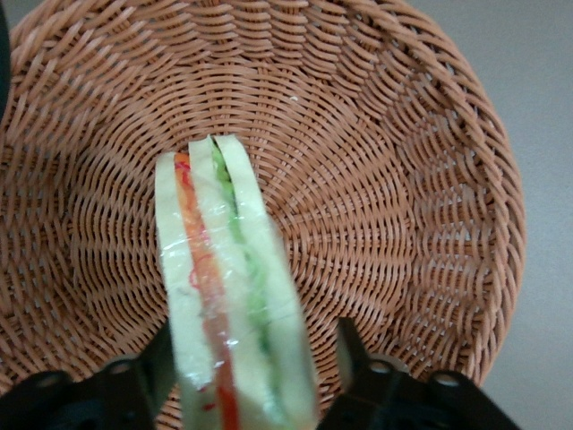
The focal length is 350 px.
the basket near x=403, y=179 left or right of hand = right
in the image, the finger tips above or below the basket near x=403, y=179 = below
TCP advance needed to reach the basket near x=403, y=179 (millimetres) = 58
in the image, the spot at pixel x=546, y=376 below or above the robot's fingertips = below
